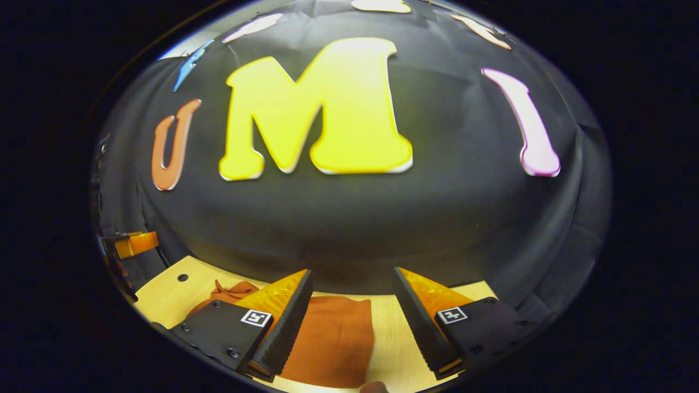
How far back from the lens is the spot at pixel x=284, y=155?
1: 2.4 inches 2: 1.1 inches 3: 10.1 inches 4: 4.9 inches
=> 3
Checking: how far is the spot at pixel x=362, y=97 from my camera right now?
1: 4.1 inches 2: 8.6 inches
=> 2
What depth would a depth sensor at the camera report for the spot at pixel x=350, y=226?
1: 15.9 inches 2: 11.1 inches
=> 2
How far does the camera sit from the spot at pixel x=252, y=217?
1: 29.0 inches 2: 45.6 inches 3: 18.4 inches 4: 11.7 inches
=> 4
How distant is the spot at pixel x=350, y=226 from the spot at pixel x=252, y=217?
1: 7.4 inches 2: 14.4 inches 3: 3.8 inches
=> 1
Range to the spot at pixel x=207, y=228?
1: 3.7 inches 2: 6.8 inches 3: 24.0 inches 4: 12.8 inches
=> 4
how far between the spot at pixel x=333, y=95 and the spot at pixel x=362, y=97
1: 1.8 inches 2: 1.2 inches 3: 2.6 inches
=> 1
